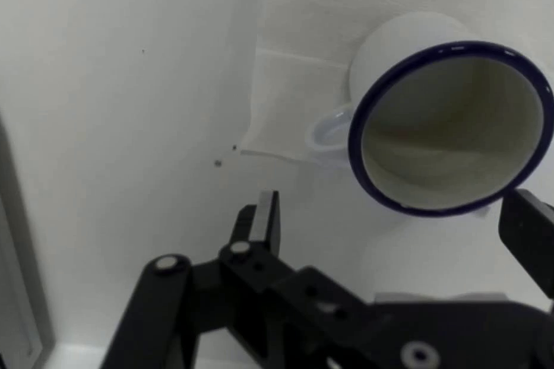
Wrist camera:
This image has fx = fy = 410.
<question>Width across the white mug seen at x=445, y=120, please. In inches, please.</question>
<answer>4.4</answer>
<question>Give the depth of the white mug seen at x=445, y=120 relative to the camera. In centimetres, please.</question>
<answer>26.0</answer>
